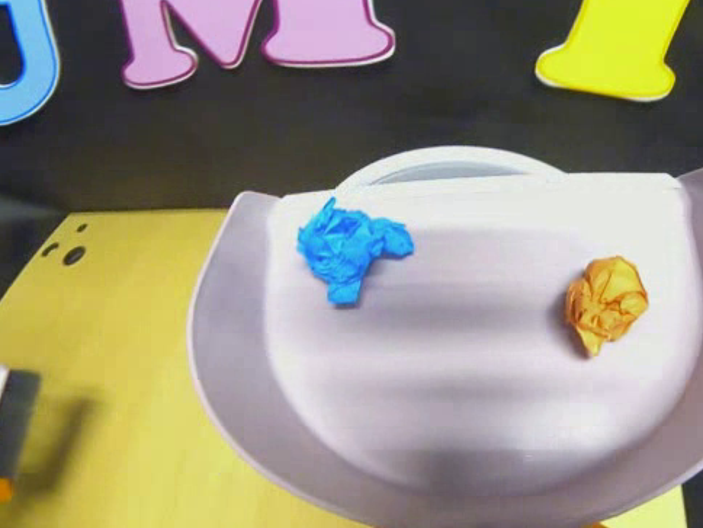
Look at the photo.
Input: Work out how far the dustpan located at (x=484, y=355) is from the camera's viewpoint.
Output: 6.5 inches
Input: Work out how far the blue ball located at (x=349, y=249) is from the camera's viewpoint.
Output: 7.5 inches
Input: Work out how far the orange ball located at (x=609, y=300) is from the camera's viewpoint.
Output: 5.9 inches
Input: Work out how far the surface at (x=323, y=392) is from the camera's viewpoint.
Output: 6.8 inches
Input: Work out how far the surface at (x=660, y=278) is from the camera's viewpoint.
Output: 6.0 inches
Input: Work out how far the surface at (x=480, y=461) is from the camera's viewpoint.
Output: 5.5 inches
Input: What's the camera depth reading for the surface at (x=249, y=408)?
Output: 6.0 inches
